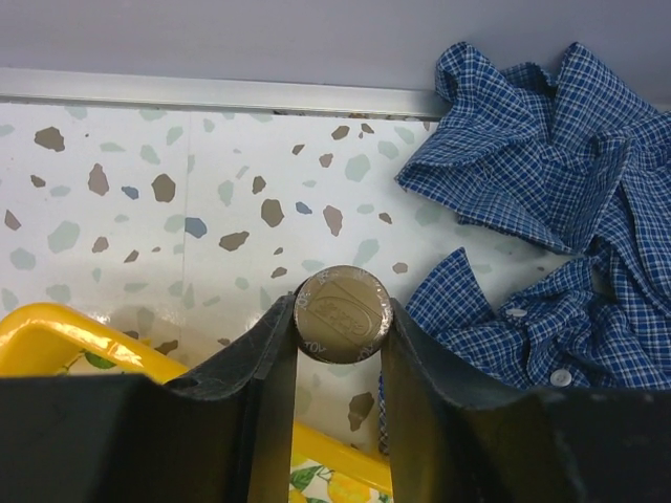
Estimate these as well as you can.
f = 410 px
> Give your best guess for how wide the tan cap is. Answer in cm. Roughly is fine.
About 3 cm.
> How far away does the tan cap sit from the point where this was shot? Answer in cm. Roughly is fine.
About 12 cm from the camera.
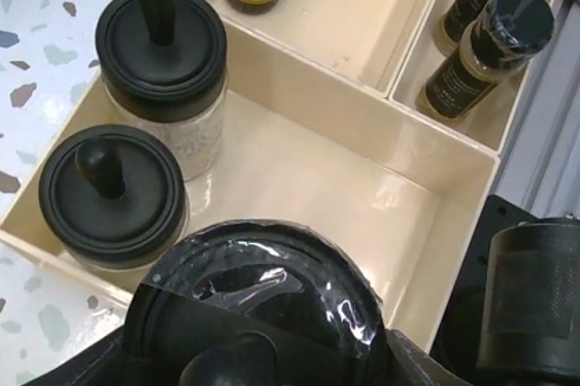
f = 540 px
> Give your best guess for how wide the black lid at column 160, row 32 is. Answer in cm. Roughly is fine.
About 6 cm.
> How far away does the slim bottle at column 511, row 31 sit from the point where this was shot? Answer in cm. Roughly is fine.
About 29 cm from the camera.
